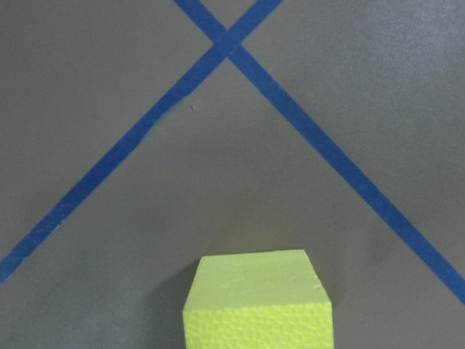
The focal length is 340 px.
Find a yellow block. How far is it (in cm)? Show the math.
Pixel: (256, 301)
Opposite edges: (187, 299), (329, 299)
Apparent size = 329 - 187 = 142 px
Actual size: about 5.9 cm
Depth = focal length * actual size / apparent size = 340 * 5.9 / 142 = 14.1 cm
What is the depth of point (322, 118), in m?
0.185
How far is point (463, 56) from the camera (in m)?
0.178
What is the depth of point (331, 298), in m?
0.197
